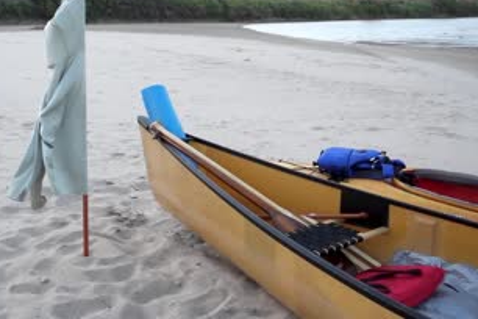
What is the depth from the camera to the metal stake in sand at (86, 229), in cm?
311.8
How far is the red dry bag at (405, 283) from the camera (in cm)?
228.7
